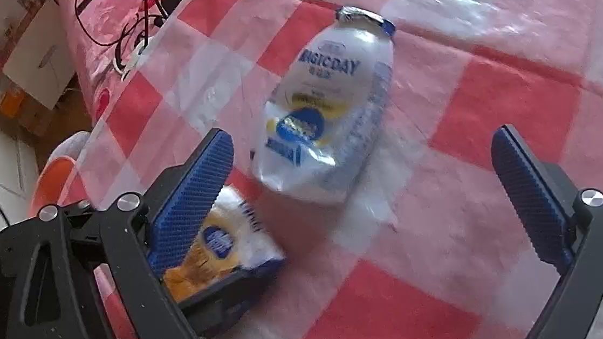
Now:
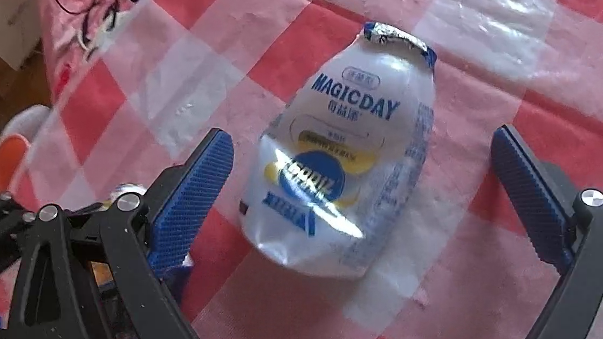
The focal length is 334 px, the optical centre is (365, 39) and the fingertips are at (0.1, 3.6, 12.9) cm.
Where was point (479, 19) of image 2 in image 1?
out of view
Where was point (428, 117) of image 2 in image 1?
[386, 72]
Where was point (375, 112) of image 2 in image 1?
[342, 71]
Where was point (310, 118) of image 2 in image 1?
[298, 83]
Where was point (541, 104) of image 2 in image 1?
[489, 56]
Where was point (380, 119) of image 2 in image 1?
[346, 75]
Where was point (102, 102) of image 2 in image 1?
[142, 105]
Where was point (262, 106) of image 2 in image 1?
[267, 83]
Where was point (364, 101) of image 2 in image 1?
[334, 63]
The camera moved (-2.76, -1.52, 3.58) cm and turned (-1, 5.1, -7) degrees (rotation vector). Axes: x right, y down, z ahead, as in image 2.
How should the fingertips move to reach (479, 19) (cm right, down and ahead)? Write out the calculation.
In image 1: out of view, so can't triangulate
Estimated depth ≈ 15.2 cm
Right of the camera ≈ 5.4 cm
Down from the camera ≈ -1.0 cm
Offset = (right, down, depth) - fingertips = (5.4, -1.0, 15.2) - (0.1, 3.6, 12.9) = (5.3, -4.6, 2.3) cm
Between the fingers? no
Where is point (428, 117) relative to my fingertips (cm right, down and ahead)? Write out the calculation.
In image 1: (386, 72)
Lens distortion: small
With the camera's turn undone = (386, 72) rotated by (1, -5.1, 7) degrees = (352, 67)
Shift in x = 352 - 428 = -76 px
Pixels from centre = 352 - 365 = -13 px
Depth = (focal length * move right - pixels from centre * move ahead) / shift = (334 * (-2.76) - (-13) * 3.58) / (-76) = (-921.84 - (-46.54)) / (-76) = -875.3 / (-76) = 11.5 cm
Right of the camera = (x - centre x) * depth / focal length = (428 - 365) * 11.5 / 334 = 2.2 cm
Down from the camera = (y - centre y) * depth / focal length = (117 - 39) * 11.5 / 334 = 2.7 cm
Offset = (right, down, depth) - fingertips = (2.2, 2.7, 11.5) - (0.1, 3.6, 12.9) = (2.1, -0.9, -1.4) cm
Between the fingers? maybe
